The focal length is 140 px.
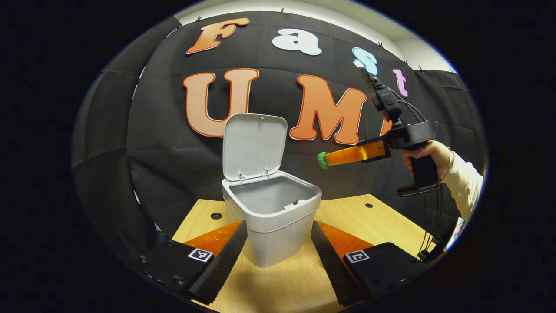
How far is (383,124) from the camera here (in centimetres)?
60.4

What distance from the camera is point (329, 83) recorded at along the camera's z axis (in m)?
0.482

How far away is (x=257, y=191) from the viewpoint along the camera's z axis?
45.3 cm

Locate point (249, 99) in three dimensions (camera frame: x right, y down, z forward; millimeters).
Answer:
(-103, -262, 461)

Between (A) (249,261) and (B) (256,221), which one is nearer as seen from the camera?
(B) (256,221)

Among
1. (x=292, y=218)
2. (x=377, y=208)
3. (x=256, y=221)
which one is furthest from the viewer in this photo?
(x=377, y=208)

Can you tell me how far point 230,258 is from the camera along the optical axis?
8.5 centimetres

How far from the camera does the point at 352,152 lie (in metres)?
0.244

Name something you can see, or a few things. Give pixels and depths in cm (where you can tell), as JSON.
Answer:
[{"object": "light sleeve", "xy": [462, 184]}, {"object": "garbage bin", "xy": [273, 217], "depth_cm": 24.4}]

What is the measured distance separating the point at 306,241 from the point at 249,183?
363 millimetres

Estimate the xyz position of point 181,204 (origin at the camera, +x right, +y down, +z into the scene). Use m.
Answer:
(-0.550, 0.270, 0.624)

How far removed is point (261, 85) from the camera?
447 millimetres

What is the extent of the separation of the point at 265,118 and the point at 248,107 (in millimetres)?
165

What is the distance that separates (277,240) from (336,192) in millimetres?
612

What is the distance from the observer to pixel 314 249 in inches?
16.81

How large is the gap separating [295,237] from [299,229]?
40mm

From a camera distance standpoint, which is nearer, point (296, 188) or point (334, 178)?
point (296, 188)

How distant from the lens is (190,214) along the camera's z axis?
1.796ft
